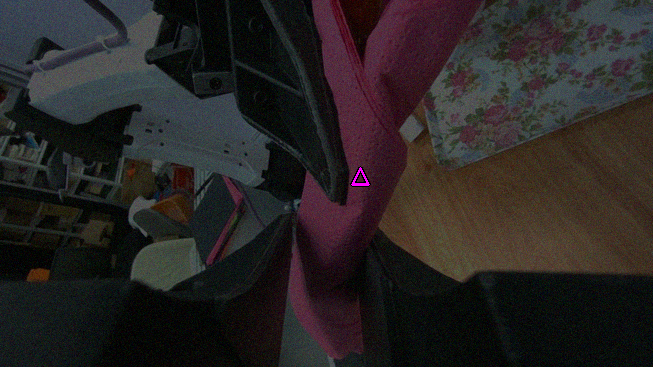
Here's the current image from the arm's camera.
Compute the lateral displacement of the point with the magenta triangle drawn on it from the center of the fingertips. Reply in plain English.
The side-to-side move that centers the gripper on the point with the magenta triangle drawn on it is 1.1 centimetres right.
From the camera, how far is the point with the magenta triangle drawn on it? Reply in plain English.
Judging by eye, the point with the magenta triangle drawn on it is 9.1 centimetres from the camera.
